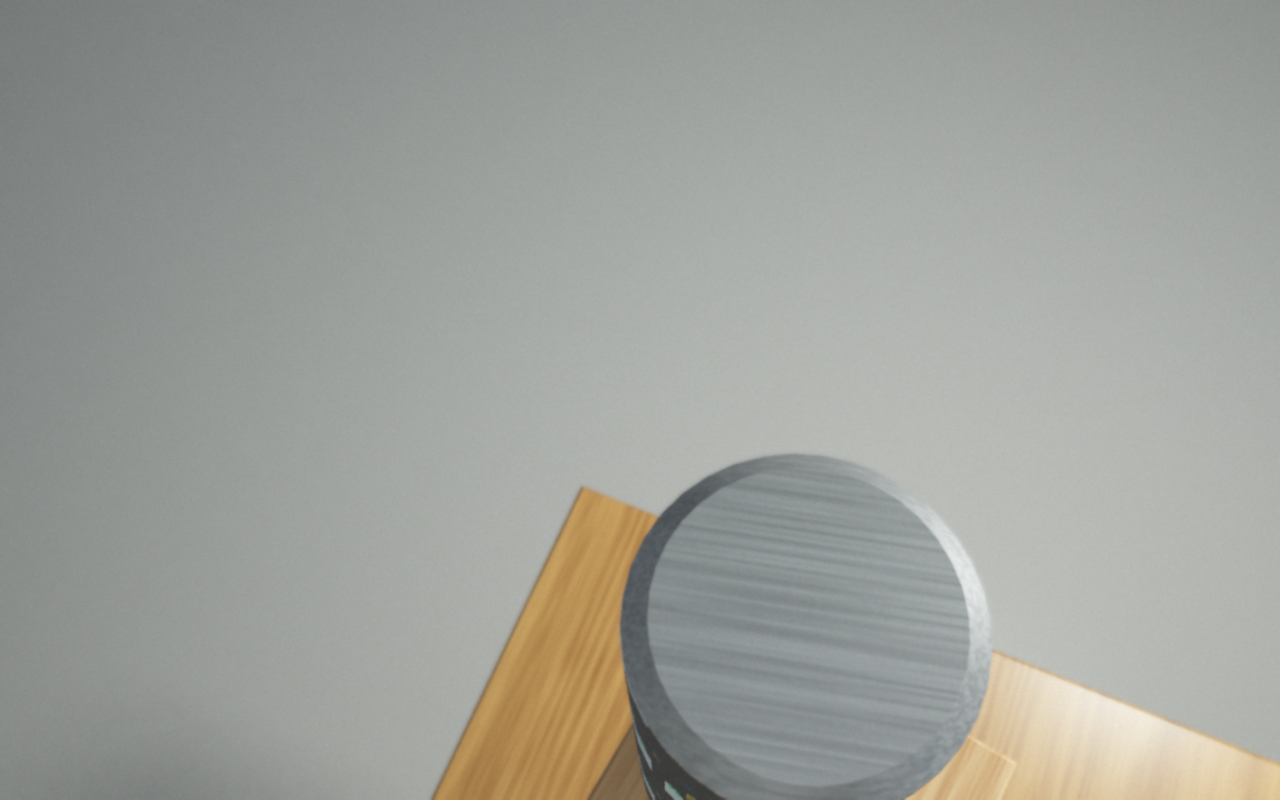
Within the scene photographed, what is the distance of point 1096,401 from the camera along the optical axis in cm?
128.5

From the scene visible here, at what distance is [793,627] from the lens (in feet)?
0.513

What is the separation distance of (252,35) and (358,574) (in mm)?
806

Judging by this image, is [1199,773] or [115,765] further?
[115,765]

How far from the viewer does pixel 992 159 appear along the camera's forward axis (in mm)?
1434

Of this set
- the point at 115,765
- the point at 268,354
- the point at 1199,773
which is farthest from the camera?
the point at 268,354

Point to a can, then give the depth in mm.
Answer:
(801, 637), 156 mm

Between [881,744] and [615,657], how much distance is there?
0.421m

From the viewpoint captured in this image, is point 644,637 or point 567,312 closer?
point 644,637

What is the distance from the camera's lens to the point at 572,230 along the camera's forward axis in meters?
1.402

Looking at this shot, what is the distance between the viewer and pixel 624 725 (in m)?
0.546

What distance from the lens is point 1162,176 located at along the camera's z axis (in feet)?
4.647

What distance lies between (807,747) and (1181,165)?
1478mm

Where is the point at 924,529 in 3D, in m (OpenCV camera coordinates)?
(0.041, 0.019, 0.162)

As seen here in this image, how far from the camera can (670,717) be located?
15.3 centimetres

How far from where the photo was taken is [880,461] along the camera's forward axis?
4.130 ft

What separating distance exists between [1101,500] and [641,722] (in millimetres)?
1186

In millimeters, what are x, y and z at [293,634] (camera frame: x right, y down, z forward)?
(-368, 249, 1189)
